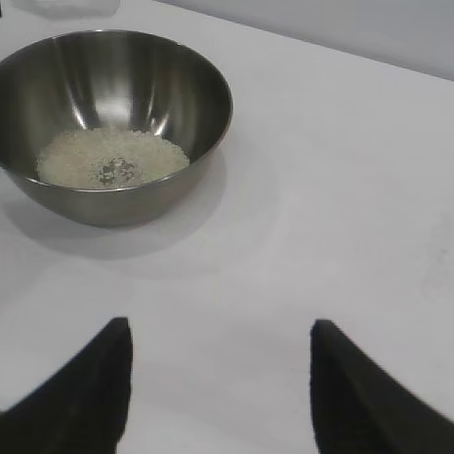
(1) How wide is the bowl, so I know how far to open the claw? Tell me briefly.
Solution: roughly 206 millimetres
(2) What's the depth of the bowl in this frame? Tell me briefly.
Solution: The camera is 506 millimetres from the bowl.
